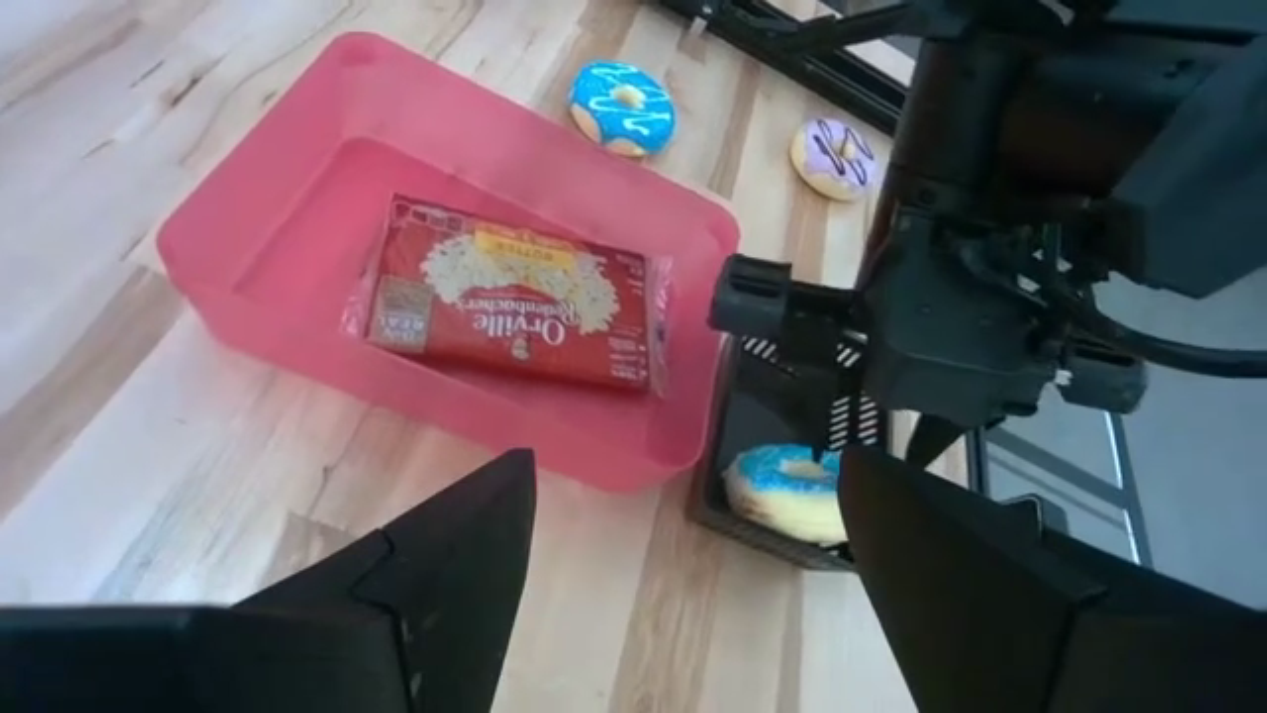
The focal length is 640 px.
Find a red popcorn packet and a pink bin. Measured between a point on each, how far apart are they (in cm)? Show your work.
Red popcorn packet: at (519, 319), depth ≈ 36.5 cm
Pink bin: at (260, 246), depth ≈ 33.8 cm
Difference across the image ≈ 13.8 cm
Depth difference = 36.5 − 33.8 = 2.7 cm
Straight-line distance = √(difference across the image² + depth difference²) = √(13.8² + 2.7²) = 14.1 cm
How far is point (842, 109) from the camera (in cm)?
66.2
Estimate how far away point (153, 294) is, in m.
0.311
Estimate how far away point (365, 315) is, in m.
0.329
